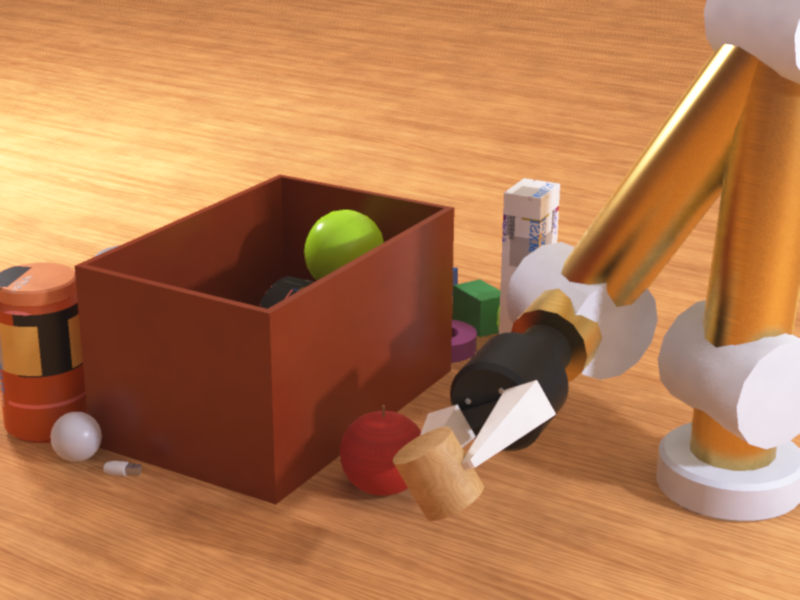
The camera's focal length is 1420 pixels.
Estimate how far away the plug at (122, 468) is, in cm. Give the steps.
True size ≈ 3.2 cm
Edge pixels: (104, 468), (141, 468)
Apparent size = 141 − 104 = 37 px
Depth = focal length × true size ÷ apparent size = 1420 × 3.2 ÷ 37 = 122.8 cm
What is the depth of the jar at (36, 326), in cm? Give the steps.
True size ≈ 15.9 cm
Edge pixels: (31, 263), (47, 442)
Apparent size = √((47 − 31)² + (442 − 263)²) = 180 px
Depth = focal length × true size ÷ apparent size = 1420 × 15.9 ÷ 180 = 125.4 cm
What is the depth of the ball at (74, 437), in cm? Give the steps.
True size ≈ 4.2 cm
Edge pixels: (51, 437), (101, 437)
Apparent size = 101 − 51 = 50 px
Depth = focal length × true size ÷ apparent size = 1420 × 4.2 ÷ 50 = 119.3 cm
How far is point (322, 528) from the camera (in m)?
1.133
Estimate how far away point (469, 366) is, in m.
1.108
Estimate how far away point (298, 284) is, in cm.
137.2
